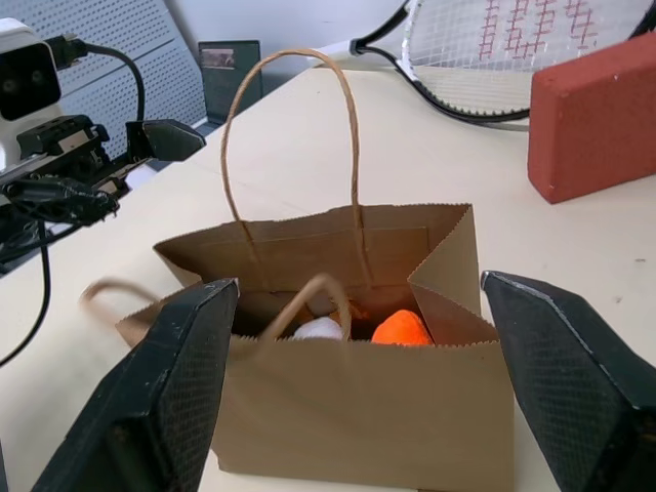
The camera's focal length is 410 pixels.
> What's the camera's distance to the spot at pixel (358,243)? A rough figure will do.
25 centimetres
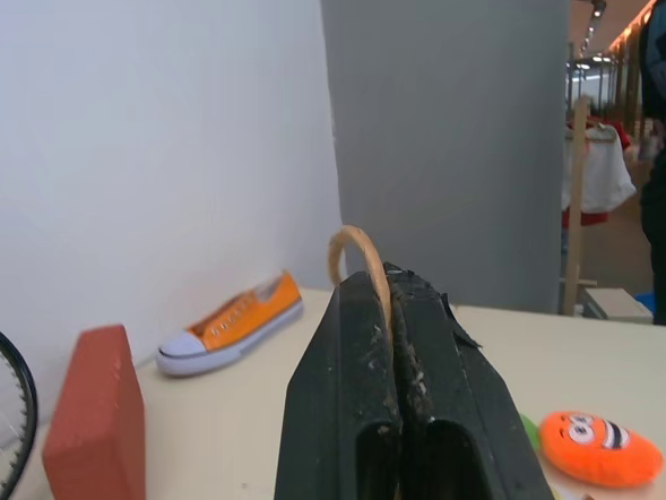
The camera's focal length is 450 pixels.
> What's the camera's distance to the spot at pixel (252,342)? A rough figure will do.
65 centimetres
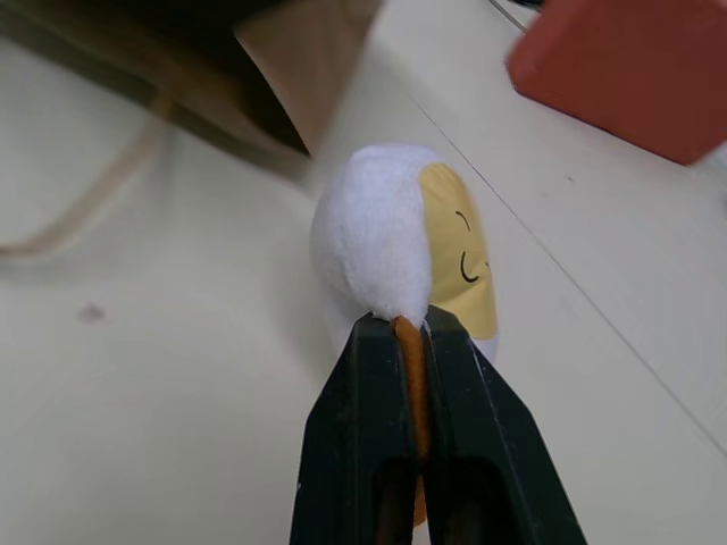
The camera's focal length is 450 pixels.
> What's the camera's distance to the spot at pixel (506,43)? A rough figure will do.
41 centimetres
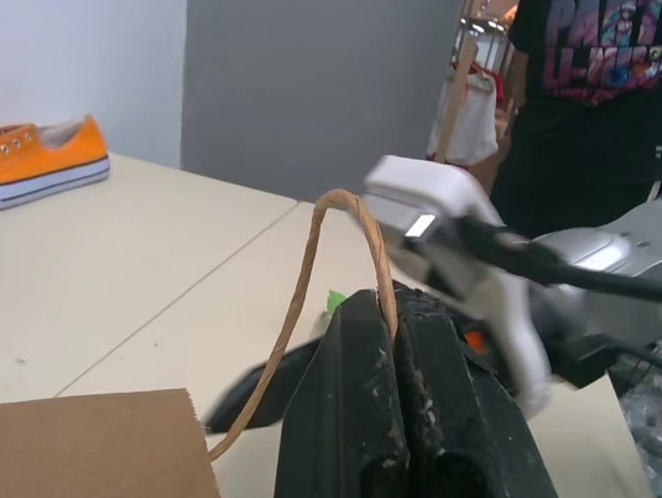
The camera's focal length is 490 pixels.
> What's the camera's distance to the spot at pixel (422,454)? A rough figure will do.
6 centimetres
